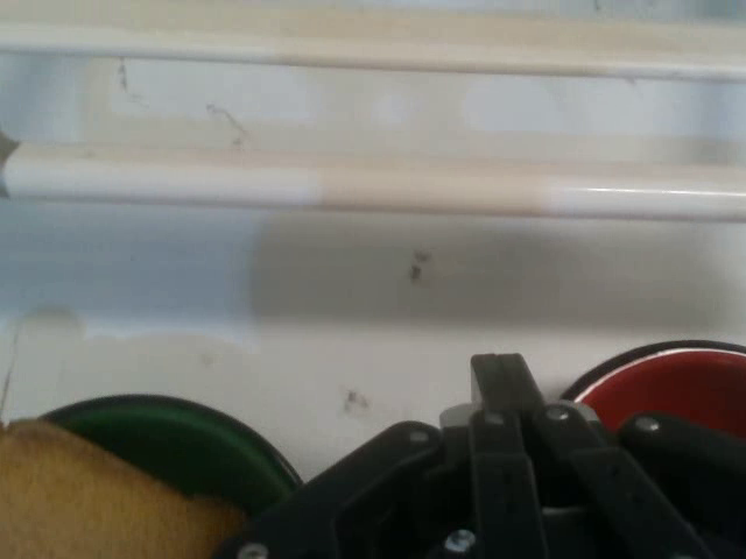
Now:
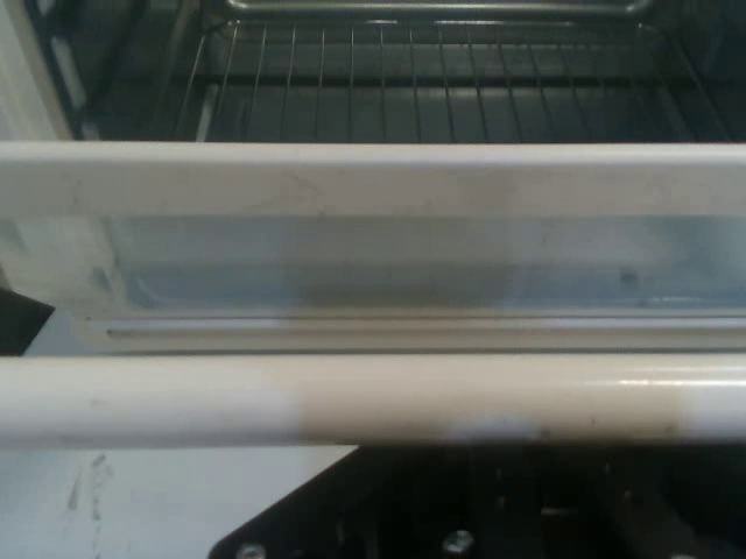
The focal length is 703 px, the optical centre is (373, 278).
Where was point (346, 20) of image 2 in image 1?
out of view
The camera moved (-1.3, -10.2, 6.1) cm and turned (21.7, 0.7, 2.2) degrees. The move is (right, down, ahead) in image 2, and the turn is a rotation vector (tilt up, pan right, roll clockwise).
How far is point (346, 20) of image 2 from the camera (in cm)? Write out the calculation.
In image 1: out of view, so can't triangulate
Estimated depth ≈ 60.2 cm
